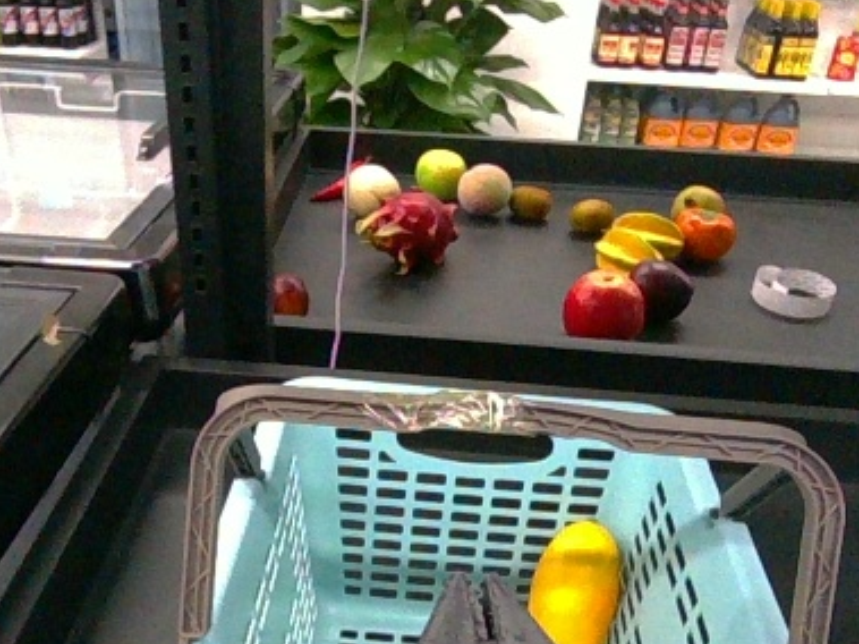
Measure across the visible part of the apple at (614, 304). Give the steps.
Physical size ≈ 9.6 cm
Endpoints: (563, 304), (644, 304)
Size in the image = 644 - 563 = 81 px
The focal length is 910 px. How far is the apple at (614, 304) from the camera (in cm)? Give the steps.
Depth = focal length * physical size / size in the image = 910 * 9.6 / 81 = 107.9 cm
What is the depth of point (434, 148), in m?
1.57
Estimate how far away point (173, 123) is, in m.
0.79
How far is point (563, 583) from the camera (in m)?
0.63
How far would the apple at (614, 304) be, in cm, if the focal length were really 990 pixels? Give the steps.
Depth = focal length * physical size / size in the image = 990 * 9.6 / 81 = 117.3 cm
